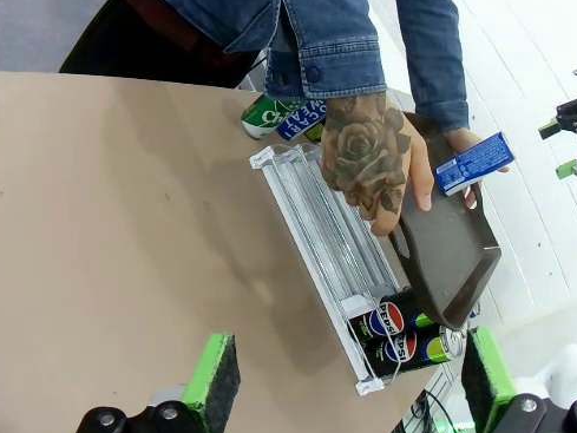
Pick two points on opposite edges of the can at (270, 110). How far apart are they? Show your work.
Actual size ~ 5.0 cm
Edges: (259, 96), (281, 123)
Size in the image = sqrt((281 - 259)**2 + (123 - 96)**2) = 35 px
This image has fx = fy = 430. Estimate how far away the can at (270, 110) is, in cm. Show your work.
Distance = focal length * actual size / size in the image = 430 * 5.0 / 35 = 61.4 cm
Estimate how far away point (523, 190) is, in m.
1.756
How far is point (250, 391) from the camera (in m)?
0.442
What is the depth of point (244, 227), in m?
0.547
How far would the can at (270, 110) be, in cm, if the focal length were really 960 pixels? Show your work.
Distance = focal length * actual size / size in the image = 960 * 5.0 / 35 = 137.1 cm
